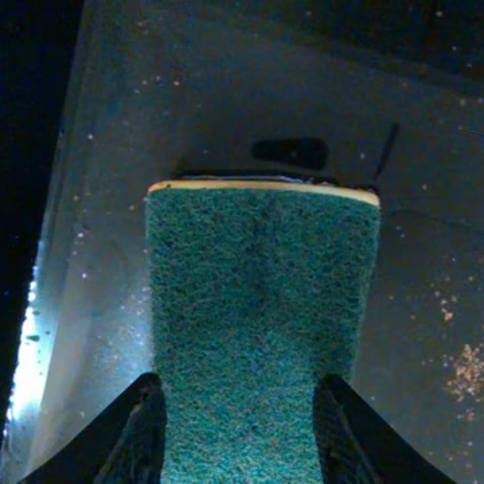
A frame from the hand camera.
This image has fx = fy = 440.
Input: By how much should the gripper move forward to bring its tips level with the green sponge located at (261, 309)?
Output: 11 millimetres
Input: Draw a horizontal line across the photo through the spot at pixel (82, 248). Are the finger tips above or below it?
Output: below
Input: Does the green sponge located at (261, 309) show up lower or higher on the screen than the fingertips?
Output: higher
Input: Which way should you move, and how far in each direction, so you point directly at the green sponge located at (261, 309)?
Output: right: 6 millimetres, up: 15 millimetres
